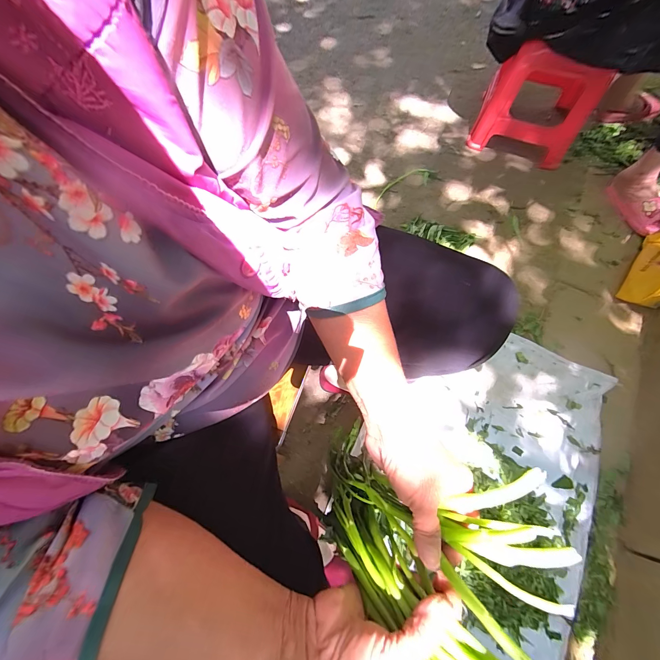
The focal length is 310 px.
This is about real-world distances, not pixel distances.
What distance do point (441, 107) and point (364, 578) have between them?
53.97 inches

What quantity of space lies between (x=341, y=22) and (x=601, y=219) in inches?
51.00

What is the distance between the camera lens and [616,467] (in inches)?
26.68

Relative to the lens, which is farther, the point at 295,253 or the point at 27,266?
the point at 295,253

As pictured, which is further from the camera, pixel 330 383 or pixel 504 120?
pixel 504 120

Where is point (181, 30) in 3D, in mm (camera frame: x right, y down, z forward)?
(-59, -120, 123)

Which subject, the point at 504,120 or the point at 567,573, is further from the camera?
the point at 504,120

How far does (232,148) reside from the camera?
0.539ft

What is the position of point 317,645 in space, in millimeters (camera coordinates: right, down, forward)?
(-9, 218, 213)

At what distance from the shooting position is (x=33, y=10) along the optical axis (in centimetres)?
8.6

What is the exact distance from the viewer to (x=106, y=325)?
0.154 meters

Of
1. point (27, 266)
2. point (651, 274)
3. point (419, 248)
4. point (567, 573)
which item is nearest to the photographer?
point (27, 266)

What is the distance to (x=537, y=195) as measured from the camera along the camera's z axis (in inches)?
37.94

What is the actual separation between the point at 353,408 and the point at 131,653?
22.91 inches

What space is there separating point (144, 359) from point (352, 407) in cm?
63.4

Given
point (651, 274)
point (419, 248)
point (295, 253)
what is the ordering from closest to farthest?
point (295, 253), point (419, 248), point (651, 274)

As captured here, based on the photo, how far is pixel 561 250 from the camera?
0.890 meters

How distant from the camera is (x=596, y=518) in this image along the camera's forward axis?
647mm

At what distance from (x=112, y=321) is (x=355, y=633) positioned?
0.255 meters

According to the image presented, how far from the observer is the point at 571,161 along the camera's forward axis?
3.311ft

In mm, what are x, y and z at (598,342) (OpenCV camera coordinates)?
(679, 32, 779)

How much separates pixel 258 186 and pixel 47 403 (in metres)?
0.167

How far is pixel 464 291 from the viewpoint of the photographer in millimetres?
372
